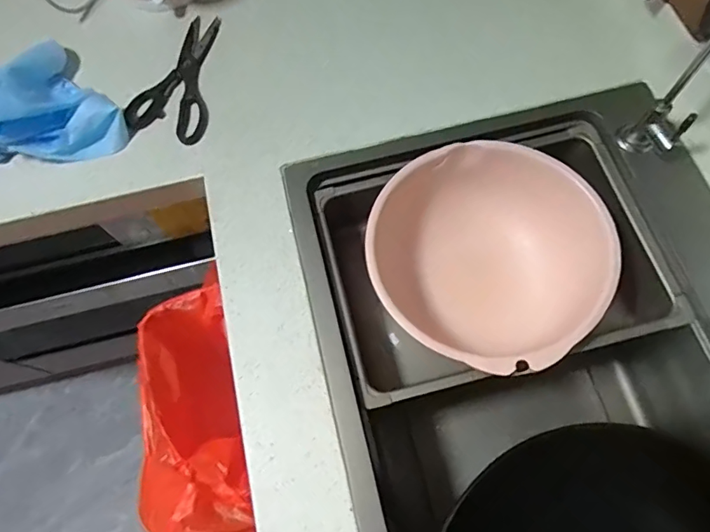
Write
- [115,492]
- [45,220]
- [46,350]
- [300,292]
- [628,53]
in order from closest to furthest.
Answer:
[300,292], [45,220], [628,53], [46,350], [115,492]

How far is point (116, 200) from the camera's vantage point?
1.969ft

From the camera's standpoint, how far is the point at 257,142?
62.6 cm

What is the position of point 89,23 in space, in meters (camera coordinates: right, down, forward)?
(-0.447, -0.408, 0.822)

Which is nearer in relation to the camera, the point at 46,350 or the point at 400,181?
the point at 400,181

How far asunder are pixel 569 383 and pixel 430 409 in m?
0.182

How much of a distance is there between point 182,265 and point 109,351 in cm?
53.2

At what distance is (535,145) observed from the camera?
0.611 meters

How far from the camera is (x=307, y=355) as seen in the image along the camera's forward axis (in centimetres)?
49.9

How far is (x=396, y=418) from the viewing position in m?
0.629

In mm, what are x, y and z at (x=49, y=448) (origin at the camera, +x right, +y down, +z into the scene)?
(-815, 487, 1301)

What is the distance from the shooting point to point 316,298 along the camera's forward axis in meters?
0.529

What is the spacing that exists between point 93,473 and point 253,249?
105.8cm

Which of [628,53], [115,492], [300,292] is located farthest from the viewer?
[115,492]

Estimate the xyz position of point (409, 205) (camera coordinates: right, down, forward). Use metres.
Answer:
(0.064, -0.071, 0.570)

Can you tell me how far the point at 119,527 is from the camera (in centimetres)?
117.8

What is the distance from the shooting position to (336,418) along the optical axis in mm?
479

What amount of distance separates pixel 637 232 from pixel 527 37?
1.169ft

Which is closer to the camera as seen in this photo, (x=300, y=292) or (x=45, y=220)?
(x=300, y=292)

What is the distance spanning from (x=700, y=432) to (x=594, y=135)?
1.189 feet

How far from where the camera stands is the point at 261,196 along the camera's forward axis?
0.580m

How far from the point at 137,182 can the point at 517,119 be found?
0.478 m

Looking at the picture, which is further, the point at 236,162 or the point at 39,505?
the point at 39,505
